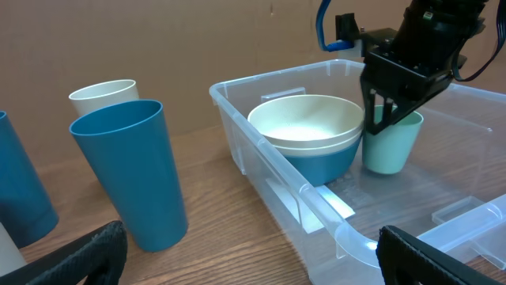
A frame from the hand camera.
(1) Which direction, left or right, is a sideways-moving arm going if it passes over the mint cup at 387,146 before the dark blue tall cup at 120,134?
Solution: left
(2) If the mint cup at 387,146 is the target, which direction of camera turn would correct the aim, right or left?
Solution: right
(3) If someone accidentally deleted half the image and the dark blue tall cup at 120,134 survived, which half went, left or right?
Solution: right
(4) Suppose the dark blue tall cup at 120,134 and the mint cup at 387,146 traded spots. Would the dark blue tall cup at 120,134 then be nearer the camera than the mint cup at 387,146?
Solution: no
